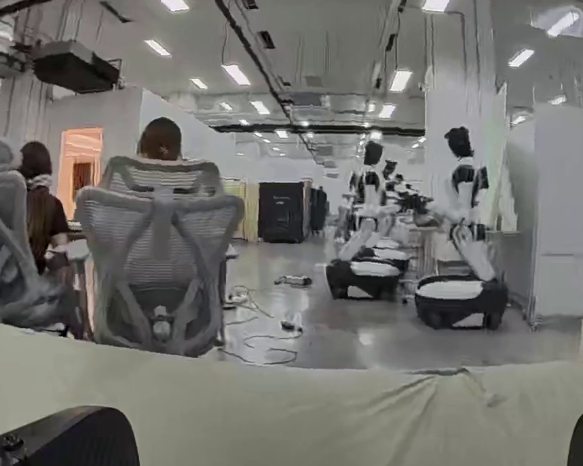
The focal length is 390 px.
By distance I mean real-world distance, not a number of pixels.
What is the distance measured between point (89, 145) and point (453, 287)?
6.697 metres

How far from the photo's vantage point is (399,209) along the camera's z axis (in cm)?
342.1

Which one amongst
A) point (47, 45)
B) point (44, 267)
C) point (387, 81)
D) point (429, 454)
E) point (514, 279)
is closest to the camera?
point (429, 454)

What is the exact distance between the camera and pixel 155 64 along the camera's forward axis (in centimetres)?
718.4

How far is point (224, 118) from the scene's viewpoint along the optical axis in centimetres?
792.6

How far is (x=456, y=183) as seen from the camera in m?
2.609

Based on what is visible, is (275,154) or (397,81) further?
(275,154)

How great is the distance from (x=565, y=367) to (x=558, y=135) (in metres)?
2.313

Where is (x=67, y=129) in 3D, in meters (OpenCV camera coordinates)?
(-4.401, -1.910, 6.613)

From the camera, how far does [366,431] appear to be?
67.1cm

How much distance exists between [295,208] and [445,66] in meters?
3.700

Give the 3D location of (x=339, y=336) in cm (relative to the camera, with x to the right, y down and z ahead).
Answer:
(31.4, 71.3, 259.0)

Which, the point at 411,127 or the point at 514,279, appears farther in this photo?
the point at 411,127

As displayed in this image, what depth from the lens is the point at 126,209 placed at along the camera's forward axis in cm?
101.2

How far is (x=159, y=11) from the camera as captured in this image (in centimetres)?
608.8

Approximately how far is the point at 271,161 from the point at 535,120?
227.39 inches

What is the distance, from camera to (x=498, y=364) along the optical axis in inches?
75.46

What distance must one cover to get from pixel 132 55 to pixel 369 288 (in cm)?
654.2

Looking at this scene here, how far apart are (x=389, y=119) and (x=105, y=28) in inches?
232.68

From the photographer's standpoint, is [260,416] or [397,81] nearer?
[260,416]

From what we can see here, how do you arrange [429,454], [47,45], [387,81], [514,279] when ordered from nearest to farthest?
[429,454] → [514,279] → [47,45] → [387,81]

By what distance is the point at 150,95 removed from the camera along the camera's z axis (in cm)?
658.6

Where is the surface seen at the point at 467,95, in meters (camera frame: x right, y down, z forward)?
(2.636, -2.115, 5.197)
